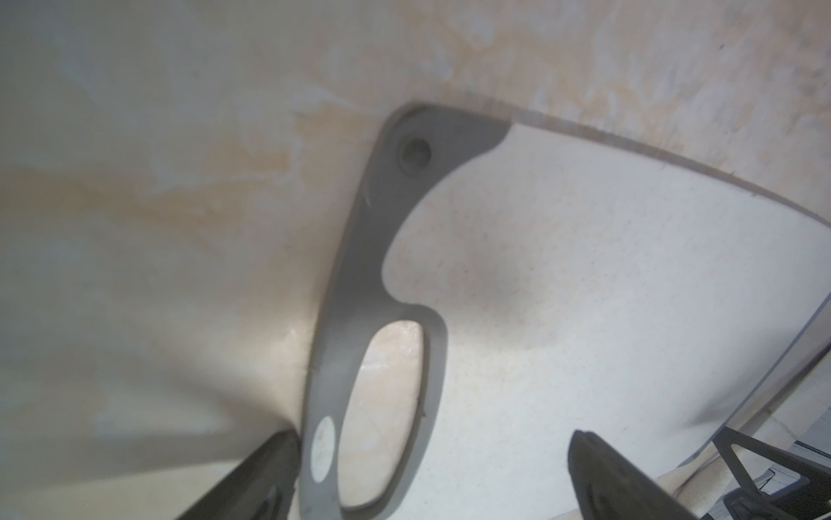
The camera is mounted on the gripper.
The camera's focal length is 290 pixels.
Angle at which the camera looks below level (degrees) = 59°
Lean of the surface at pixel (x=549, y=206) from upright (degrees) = 88°
